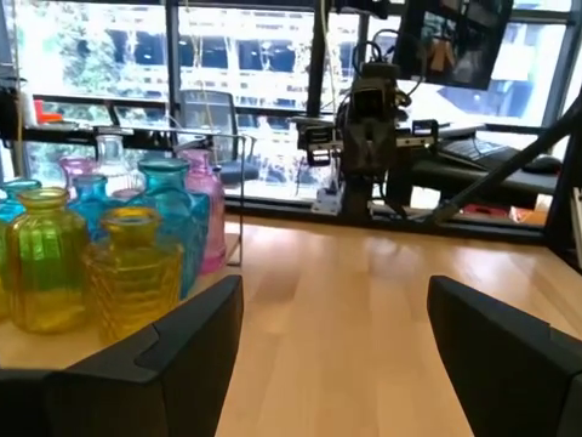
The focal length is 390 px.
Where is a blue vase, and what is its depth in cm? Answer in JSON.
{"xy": [180, 205], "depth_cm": 34.9}
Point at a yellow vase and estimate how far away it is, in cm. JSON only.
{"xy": [131, 260], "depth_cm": 29.3}
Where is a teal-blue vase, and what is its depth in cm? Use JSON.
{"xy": [91, 205], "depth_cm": 35.4}
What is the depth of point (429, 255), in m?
0.627
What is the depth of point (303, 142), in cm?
55.9
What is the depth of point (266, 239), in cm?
64.9
